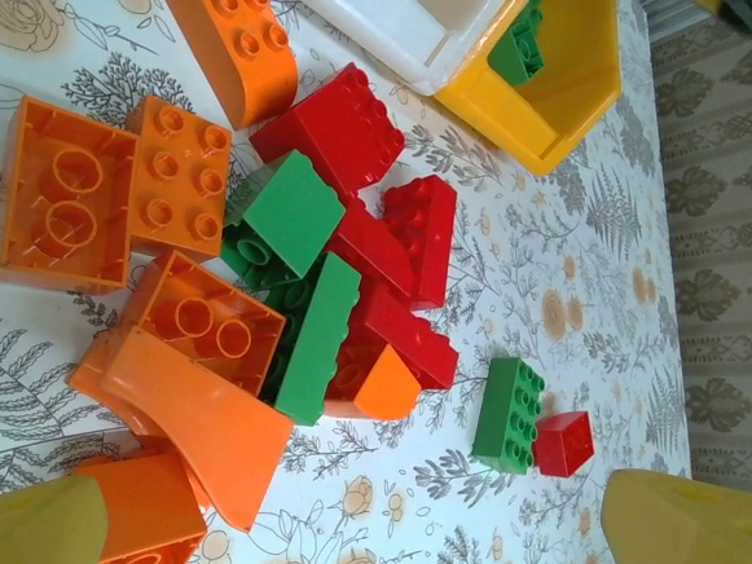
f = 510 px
Q: Leaving out the nearer of the green brick at (508, 432) and the orange plastic cube at (61, 238) to the camera, is the orange plastic cube at (61, 238) the one left?
A: No.
Q: To get the orange plastic cube at (61, 238) sharp after focusing on the green brick at (508, 432), would the focus have to move closer in?
A: Yes.
Q: If the image is turned a quarter turn clockwise, does the green brick at (508, 432) end up lower or higher than the orange curved brick at (237, 39)?
A: Lower.
Q: If this photo were printed on thin paper and viewed through the back against a light, would the orange curved brick at (237, 39) appear to the left or right of the green brick at (508, 432)?
A: Right.
Q: The orange plastic cube at (61, 238) should sit in the middle of the final image. Adding canvas is not allowed, only trimming: which side, left or right?
A: Right.
Q: If the items were listed from top to bottom as they appear in the image, would the orange plastic cube at (61, 238) come before the orange curved brick at (237, 39)?
A: No.
